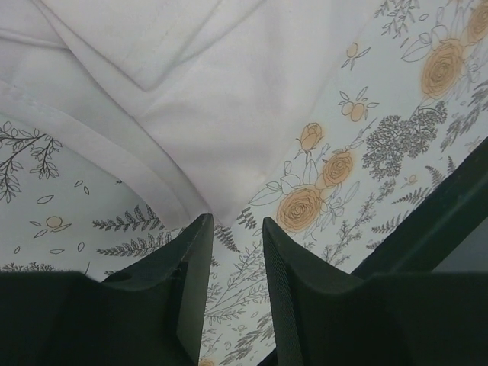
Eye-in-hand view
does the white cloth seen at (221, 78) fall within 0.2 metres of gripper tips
yes
